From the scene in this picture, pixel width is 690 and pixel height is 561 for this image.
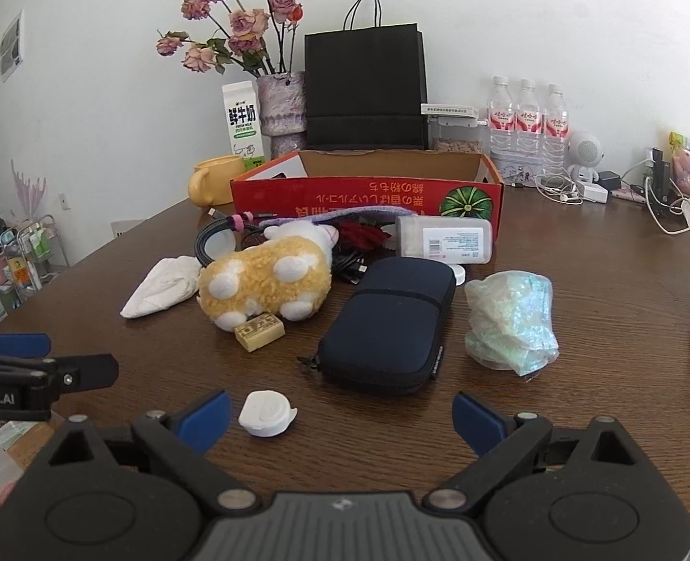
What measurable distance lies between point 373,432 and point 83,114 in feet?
5.21

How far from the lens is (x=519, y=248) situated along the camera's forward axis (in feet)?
1.24

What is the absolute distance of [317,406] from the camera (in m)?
0.20

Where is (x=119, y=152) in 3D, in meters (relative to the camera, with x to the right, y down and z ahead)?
(-0.833, -0.495, 1.086)

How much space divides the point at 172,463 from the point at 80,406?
0.710ft

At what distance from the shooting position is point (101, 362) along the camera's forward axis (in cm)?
15.6

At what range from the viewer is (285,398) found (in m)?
0.21

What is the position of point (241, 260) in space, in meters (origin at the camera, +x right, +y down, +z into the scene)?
(-0.077, -0.015, 0.260)

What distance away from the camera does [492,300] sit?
0.19 m

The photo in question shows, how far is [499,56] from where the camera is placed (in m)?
0.64

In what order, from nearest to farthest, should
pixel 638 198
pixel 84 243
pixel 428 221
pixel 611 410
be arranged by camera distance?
pixel 611 410 → pixel 428 221 → pixel 638 198 → pixel 84 243

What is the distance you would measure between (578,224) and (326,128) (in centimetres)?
54.4

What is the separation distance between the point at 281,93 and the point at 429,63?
1.122 feet

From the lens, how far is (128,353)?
25.3cm

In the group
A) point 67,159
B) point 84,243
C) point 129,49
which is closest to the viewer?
point 129,49

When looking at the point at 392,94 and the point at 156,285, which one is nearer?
the point at 156,285

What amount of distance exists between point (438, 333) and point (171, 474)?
0.19 m

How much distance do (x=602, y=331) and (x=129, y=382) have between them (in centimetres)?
37.2

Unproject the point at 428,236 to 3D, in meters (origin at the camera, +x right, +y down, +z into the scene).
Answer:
(0.072, -0.039, 0.305)

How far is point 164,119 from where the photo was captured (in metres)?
0.97

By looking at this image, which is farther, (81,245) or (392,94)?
(81,245)

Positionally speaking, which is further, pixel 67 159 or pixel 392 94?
pixel 67 159

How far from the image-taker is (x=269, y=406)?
0.18 m
